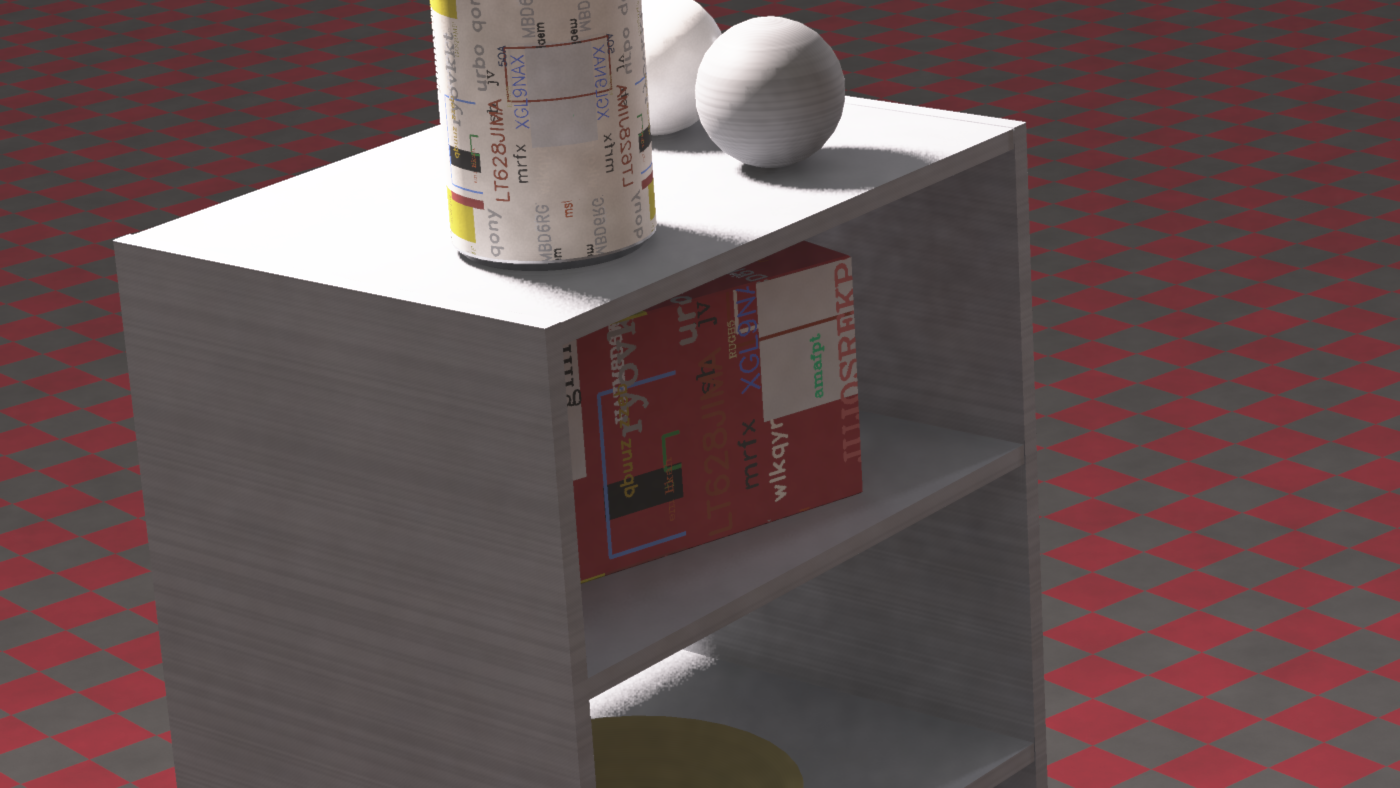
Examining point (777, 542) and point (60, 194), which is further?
point (60, 194)

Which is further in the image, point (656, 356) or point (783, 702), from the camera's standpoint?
point (783, 702)

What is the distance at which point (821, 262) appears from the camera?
142.9 centimetres

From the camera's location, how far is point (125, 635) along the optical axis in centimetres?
242.4

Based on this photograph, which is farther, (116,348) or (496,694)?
(116,348)

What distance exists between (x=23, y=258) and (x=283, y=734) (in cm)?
188.1

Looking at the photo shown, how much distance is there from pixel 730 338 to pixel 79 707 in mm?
1013

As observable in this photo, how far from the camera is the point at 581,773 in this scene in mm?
1320

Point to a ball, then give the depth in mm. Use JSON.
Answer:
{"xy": [770, 92], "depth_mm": 1399}

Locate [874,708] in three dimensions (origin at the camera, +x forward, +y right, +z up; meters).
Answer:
(1.594, 0.073, -0.132)

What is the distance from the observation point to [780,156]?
1.415 metres

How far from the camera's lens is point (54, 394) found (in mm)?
2886

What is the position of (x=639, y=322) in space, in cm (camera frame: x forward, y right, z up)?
(138.4, -2.2, 2.6)

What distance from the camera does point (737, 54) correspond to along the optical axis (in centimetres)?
140.5

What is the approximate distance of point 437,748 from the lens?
1.363 metres

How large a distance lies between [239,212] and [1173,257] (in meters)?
1.714

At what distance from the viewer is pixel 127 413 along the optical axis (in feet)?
9.299

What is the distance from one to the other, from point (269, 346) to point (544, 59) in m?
0.152
